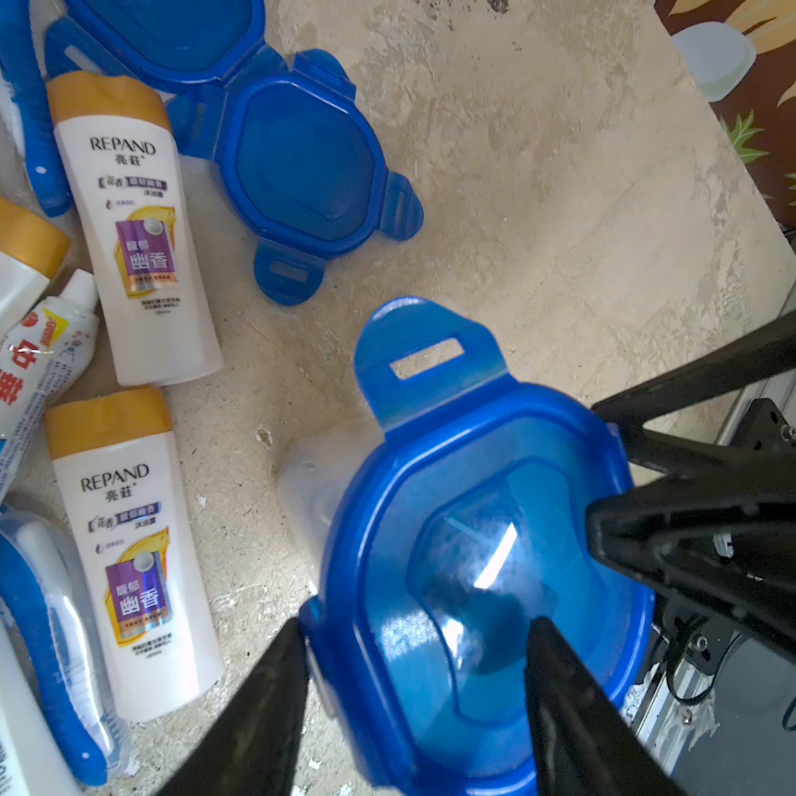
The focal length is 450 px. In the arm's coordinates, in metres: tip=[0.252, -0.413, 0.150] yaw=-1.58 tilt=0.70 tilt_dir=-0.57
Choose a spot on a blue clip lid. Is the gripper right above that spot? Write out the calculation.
Blue clip lid: at (458, 551)
Spot straight below the gripper: (417, 646)
Gap right in the picture ≈ 0.008 m
Gap up in the picture ≈ 0.018 m
Picture right, in the arm's axes = (cos(yaw), sin(yaw)) = (cos(-1.58), sin(-1.58)) = (-0.009, -1.000)
Picture up, in the arm's axes = (-sin(yaw), cos(yaw)) = (1.000, -0.009)
Move = gap right × picture right + gap up × picture up = 0.008 × (-0.009, -1.000) + 0.018 × (1.000, -0.009) = (0.018, -0.008) m
Goal = tip + move = (0.252, -0.413) + (0.018, -0.008) = (0.270, -0.421) m
Length of the move = √(0.018² + (-0.008)²) = 0.01970 m
Lined up (within 0.02 m)? 0.01970 < 0.02, so yes
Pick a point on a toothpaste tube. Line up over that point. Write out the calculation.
Toothpaste tube: at (46, 349)
Spot straight below the gripper: (417, 646)
Gap right in the picture ≈ -0.104 m
Gap up in the picture ≈ 0.076 m
Picture right, in the arm's axes = (cos(yaw), sin(yaw)) = (cos(-1.58), sin(-1.58)) = (-0.009, -1.000)
Picture up, in the arm's axes = (-sin(yaw), cos(yaw)) = (1.000, -0.009)
Move = gap right × picture right + gap up × picture up = -0.104 × (-0.009, -1.000) + 0.076 × (1.000, -0.009) = (0.077, 0.103) m
Goal = tip + move = (0.252, -0.413) + (0.077, 0.103) = (0.329, -0.310) m
Length of the move = √(0.077² + 0.103²) = 0.129 m
Already lined up (within 0.02 m)? 0.129 ≥ 0.02, so no
